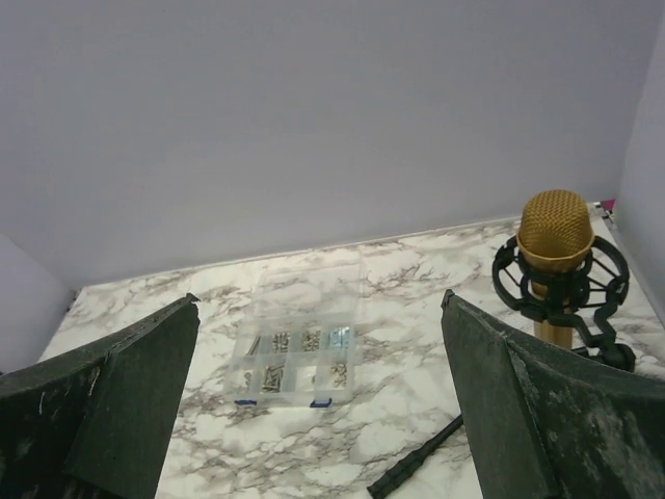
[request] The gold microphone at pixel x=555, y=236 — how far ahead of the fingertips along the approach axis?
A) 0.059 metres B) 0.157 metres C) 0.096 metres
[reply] C
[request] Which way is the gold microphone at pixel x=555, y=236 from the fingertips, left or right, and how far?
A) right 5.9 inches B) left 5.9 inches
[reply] A
